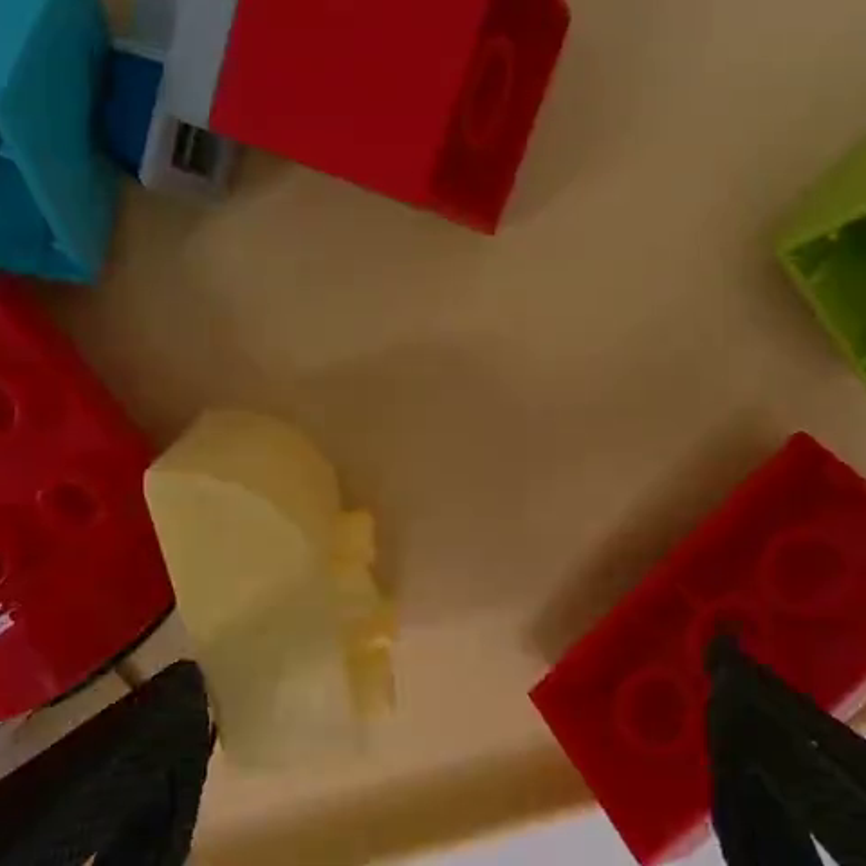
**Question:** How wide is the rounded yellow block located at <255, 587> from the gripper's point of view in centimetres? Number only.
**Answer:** 3.0

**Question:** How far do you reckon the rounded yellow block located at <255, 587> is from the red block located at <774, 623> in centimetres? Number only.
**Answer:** 7.6

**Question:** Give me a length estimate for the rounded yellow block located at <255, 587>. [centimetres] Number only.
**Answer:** 5.3

